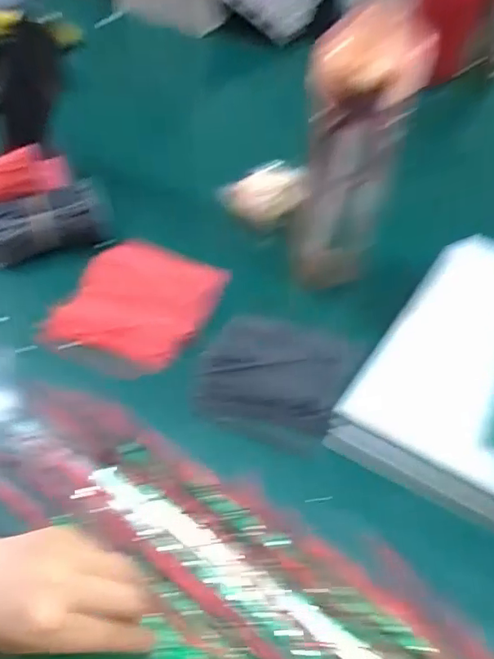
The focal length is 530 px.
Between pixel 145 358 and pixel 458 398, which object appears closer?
pixel 458 398

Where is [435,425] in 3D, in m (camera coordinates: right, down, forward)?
(0.144, 0.078, 0.403)

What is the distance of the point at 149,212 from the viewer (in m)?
0.576

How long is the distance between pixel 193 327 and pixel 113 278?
10.3 centimetres

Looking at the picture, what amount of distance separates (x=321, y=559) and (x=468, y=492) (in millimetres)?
121

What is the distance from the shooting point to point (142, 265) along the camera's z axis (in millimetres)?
545

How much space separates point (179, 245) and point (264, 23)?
439 mm

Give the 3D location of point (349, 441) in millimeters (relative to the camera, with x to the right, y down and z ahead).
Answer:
(81, 93, 412)

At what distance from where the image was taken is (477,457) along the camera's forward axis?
38.1 centimetres

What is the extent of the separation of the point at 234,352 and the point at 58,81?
0.530 m

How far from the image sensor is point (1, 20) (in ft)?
2.676

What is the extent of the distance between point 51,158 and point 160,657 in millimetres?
490

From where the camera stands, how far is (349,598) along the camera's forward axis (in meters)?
0.331

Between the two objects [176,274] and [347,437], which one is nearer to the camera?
[347,437]

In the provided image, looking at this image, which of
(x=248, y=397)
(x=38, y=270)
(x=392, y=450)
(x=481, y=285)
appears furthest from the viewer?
(x=38, y=270)

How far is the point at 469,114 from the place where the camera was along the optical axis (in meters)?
0.763

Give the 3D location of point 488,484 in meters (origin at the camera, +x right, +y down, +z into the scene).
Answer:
(0.173, 0.115, 0.371)

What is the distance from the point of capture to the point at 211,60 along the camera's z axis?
81.9 centimetres

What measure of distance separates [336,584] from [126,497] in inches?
6.52

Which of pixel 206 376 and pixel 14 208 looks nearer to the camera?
pixel 206 376

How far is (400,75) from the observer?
1.306 feet

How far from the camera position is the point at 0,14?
819 millimetres

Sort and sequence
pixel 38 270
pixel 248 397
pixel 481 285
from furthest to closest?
pixel 38 270 → pixel 481 285 → pixel 248 397
